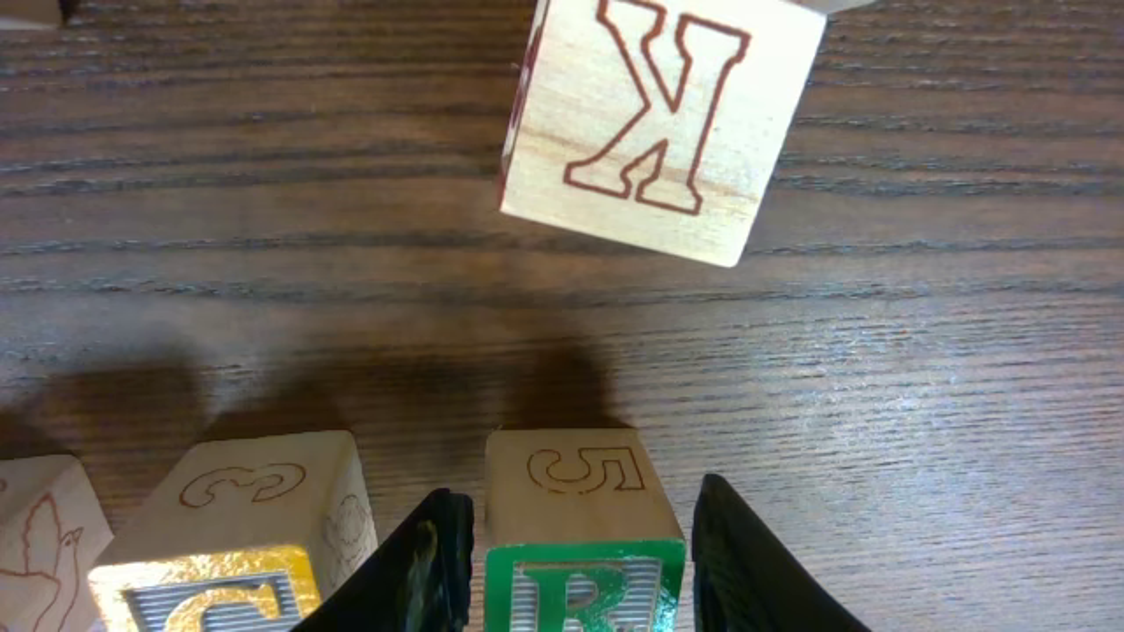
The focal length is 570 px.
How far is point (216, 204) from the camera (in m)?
0.090
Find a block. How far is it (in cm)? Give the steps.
Position in the image: (587, 555)
Endpoints: (489, 530), (680, 530)
Span in the image = 680 - 489 = 191 px
True span ≈ 2.8 cm
Depth = focal length × true span / span in the image = 570 × 2.8 / 191 = 8.4 cm
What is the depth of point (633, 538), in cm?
8.1
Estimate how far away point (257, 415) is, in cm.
10.3
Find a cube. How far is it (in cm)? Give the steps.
Position in the image: (661, 85)
Endpoints: (524, 70), (786, 132)
Span in the image = √((786 - 524)² + (132 - 70)²) = 269 px
True span ≈ 3.1 cm
Depth = focal length × true span / span in the image = 570 × 3.1 / 269 = 6.6 cm
